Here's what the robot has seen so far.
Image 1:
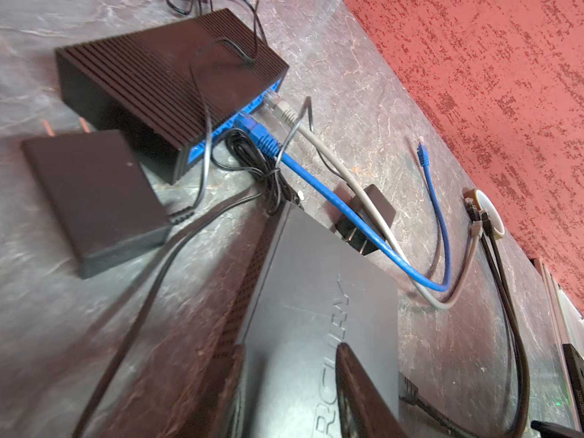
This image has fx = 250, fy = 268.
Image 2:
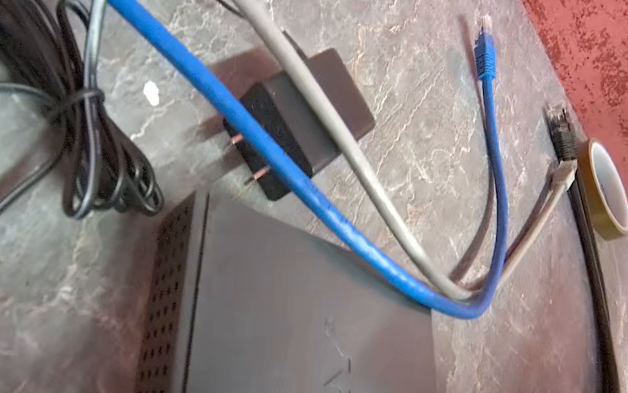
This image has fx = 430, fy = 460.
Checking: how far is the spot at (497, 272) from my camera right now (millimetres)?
242 millimetres
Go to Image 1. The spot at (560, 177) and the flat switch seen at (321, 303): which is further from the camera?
the spot at (560, 177)
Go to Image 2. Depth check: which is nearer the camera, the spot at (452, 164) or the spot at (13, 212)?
the spot at (13, 212)
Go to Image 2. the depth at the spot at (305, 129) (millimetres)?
152 millimetres
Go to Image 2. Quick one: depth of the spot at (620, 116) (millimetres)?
542 millimetres
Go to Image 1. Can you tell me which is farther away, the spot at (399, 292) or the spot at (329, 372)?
the spot at (399, 292)
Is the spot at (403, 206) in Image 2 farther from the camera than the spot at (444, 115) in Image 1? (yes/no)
no
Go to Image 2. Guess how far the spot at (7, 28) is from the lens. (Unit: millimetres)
110 millimetres
